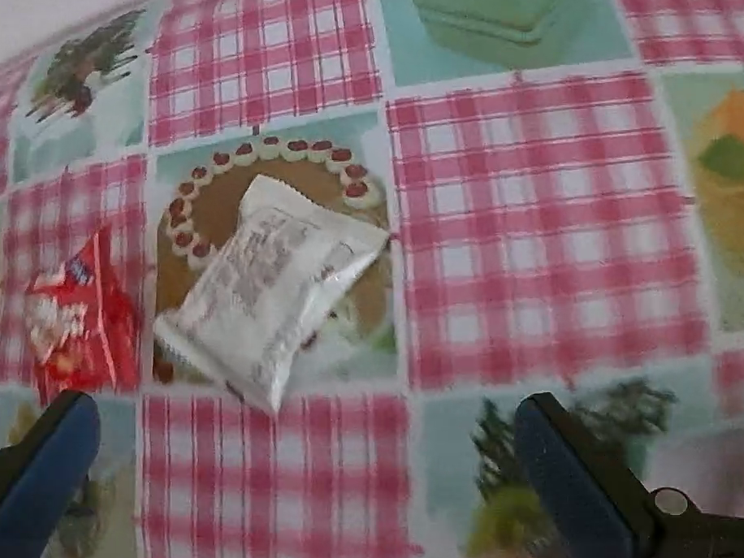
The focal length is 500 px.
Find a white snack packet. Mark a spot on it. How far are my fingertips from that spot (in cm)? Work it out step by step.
Where the fingertips would meet: at (305, 384), depth ~ 12.9 cm
White snack packet: at (295, 256), depth ~ 19.1 cm
Ahead = object depth - fingertip depth = 19.1 - 12.9 = 6.2 cm
Right of the fingertips ~ -0.4 cm
Down from the fingertips ~ -3.3 cm
Straight-line distance = sqrt(ahead**2 + right**2 + down**2) = sqrt(6.2**2 + (-0.4)**2 + (-3.3)**2) = 7.0 cm
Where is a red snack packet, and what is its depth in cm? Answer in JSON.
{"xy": [79, 314], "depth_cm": 20.0}
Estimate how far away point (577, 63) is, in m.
0.184
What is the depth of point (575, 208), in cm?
17.4
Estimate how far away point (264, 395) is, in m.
0.185
